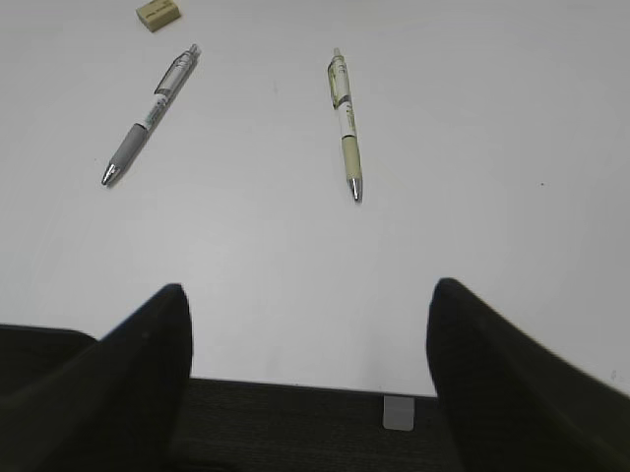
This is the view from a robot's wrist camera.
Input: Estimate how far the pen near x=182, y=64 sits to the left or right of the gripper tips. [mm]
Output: Should be 101 millimetres to the left.
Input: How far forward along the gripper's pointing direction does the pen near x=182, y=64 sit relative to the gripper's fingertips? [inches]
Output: About 12.7 inches, forward only.
